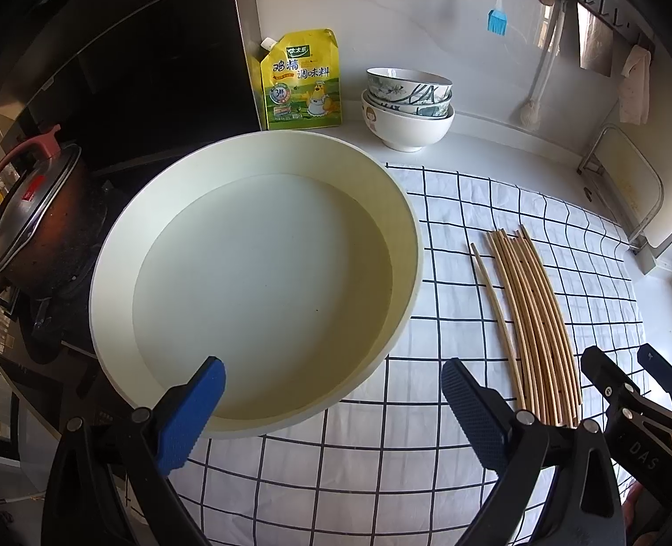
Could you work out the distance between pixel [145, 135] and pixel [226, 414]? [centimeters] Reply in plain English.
The distance from pixel [145, 135] to pixel [226, 414] is 48.5 cm.
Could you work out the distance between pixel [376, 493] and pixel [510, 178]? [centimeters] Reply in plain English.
The distance from pixel [376, 493] to pixel [510, 178] is 45.8 cm.
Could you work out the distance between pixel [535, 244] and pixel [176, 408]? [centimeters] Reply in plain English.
The distance from pixel [535, 244] to pixel [176, 408] is 38.5 cm.
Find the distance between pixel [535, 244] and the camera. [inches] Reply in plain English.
Pixel [535, 244] is at a depth of 11.1 in.
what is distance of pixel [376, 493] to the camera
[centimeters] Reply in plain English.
The estimated depth of pixel [376, 493] from the camera is 15.7 cm.
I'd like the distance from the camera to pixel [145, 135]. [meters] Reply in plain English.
Pixel [145, 135] lies at roughly 0.357 m from the camera.
